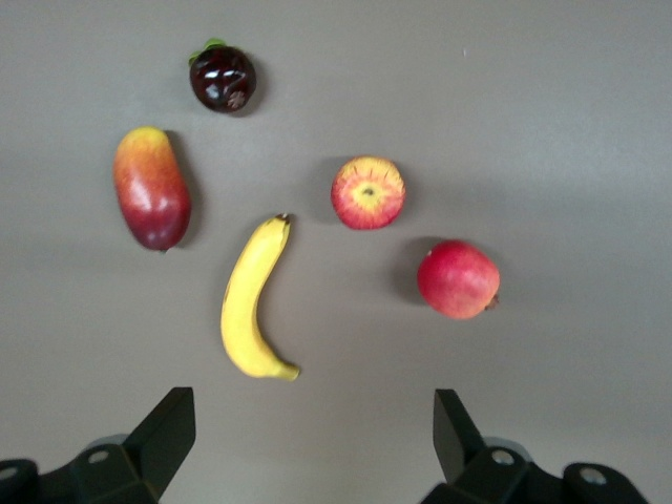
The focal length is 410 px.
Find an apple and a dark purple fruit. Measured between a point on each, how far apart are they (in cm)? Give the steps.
Apple: pixel (368, 186), depth ≈ 36.7 cm
Dark purple fruit: pixel (223, 76), depth ≈ 36.1 cm
Gap across the image ≈ 16.2 cm
Depth gap = 36.7 - 36.1 = 0.6 cm
Distance = √(gap across the image² + depth gap²) = √(16.2² + 0.6²) = 16.2 cm
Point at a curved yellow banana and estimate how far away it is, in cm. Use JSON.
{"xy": [246, 347], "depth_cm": 43.8}
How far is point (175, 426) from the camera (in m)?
0.134
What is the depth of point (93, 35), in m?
0.399
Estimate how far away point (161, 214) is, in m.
0.393
